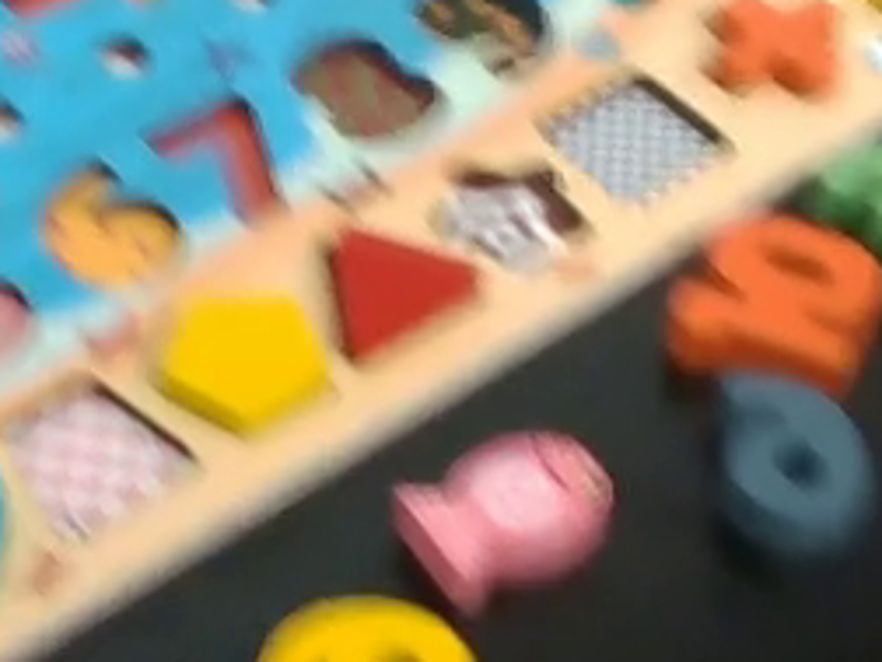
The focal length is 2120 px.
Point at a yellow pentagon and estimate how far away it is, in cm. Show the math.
Pixel: (239, 362)
Edge pixels: (159, 366), (327, 366)
Span in pixels = 327 - 159 = 168 px
Real span: about 3.5 cm
Depth = focal length * real span / span in pixels = 2120 * 3.5 / 168 = 44.2 cm
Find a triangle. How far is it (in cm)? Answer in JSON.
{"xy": [390, 285], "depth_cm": 45.3}
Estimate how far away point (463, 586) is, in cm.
40.1
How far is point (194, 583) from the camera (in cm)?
41.0
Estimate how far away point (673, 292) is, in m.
0.455
